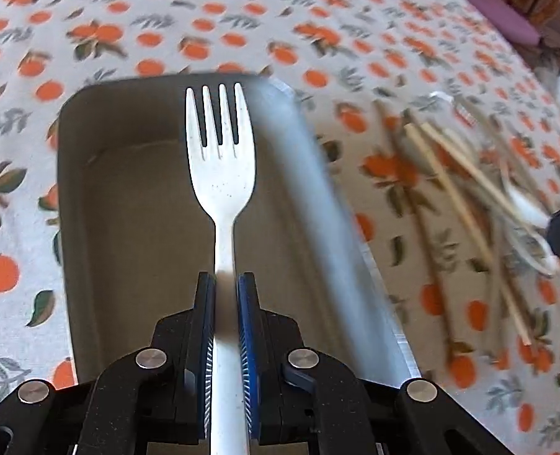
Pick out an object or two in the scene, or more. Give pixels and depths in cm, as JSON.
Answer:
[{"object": "grey tray", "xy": [116, 238], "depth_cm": 18.4}, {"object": "white fork", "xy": [221, 165], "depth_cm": 14.7}]

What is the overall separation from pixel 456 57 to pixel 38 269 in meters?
0.478

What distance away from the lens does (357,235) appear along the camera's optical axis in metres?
0.163

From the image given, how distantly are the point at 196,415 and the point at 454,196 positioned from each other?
10.06 inches

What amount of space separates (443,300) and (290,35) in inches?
10.13

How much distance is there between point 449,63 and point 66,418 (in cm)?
46.8

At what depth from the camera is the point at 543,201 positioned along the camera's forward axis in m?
0.318

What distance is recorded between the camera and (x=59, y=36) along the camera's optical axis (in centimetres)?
24.4

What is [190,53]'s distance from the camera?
0.889 feet

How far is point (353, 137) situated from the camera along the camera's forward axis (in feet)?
0.893

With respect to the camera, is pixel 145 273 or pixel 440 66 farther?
pixel 440 66

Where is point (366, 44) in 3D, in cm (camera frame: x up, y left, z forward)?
(18.2, -9.3, 35.0)

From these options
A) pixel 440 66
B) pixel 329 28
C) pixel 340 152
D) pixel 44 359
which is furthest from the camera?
pixel 440 66

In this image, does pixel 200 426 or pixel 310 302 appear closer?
pixel 200 426

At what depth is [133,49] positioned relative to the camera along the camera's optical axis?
25.7 cm

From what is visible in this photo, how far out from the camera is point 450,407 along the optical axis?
2.65 inches

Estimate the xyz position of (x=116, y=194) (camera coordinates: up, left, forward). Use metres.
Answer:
(0.017, 0.089, 0.195)

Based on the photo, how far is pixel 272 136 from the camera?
221 mm
